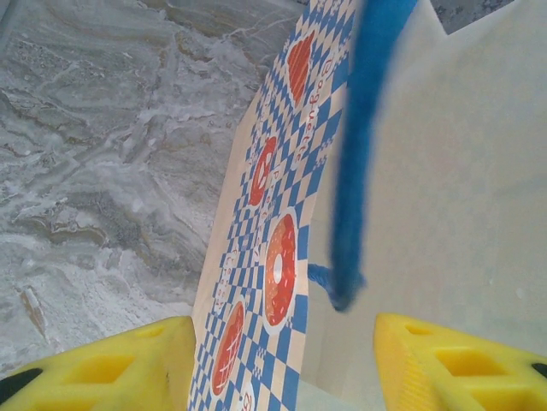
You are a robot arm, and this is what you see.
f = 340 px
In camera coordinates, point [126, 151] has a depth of 37.5 centimetres.
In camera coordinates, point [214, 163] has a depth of 39.6 centimetres.
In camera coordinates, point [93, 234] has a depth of 35.0 centimetres.
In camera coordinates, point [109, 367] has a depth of 7.2 centimetres.
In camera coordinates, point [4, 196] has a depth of 33.7 centimetres.
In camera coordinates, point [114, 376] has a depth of 7.2 centimetres.
